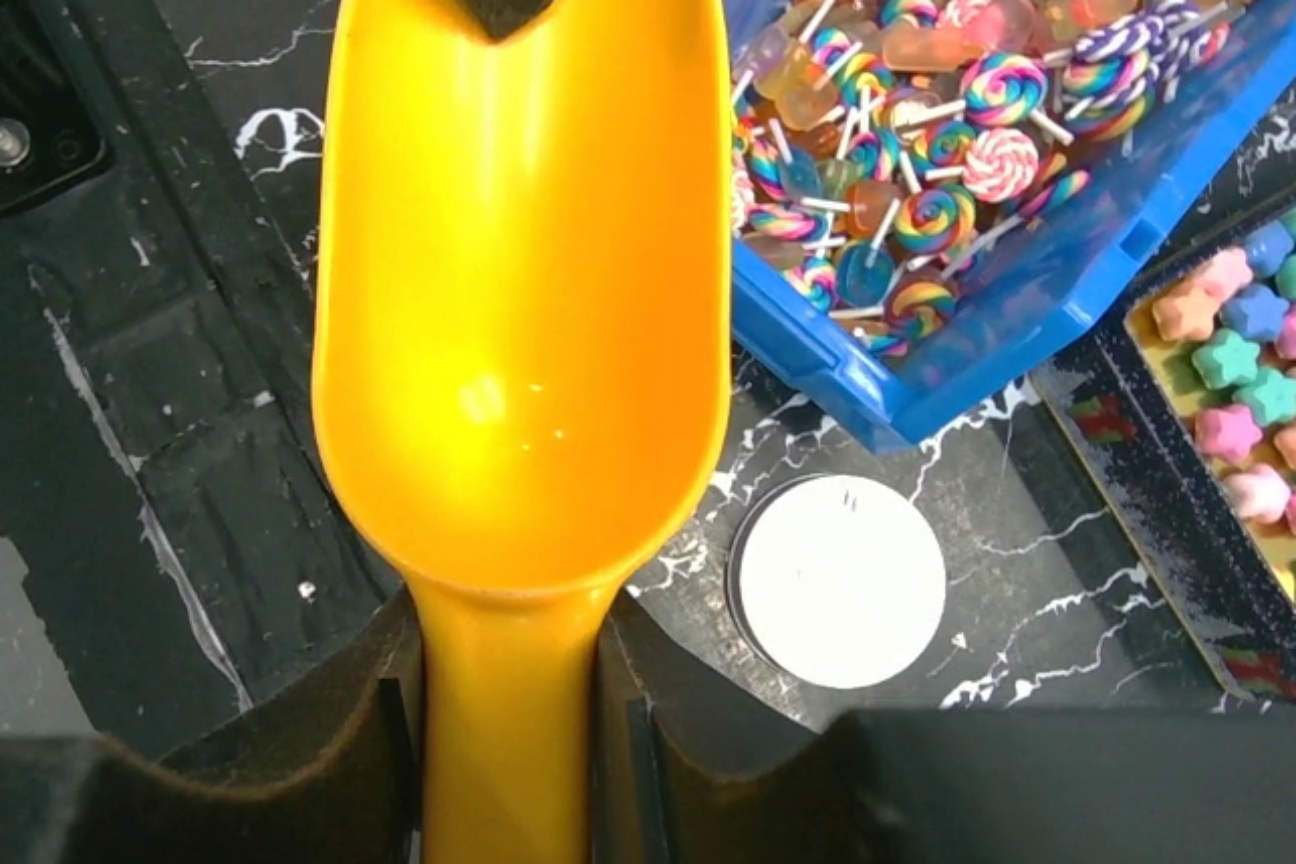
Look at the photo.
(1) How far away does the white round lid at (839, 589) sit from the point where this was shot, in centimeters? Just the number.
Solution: 33.8
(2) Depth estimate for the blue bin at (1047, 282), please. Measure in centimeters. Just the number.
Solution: 26.4
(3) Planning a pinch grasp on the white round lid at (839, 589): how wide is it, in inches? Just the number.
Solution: 3.4
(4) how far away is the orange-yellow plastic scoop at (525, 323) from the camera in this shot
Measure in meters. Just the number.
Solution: 0.133
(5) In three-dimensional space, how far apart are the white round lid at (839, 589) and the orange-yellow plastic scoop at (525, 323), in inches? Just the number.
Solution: 9.7
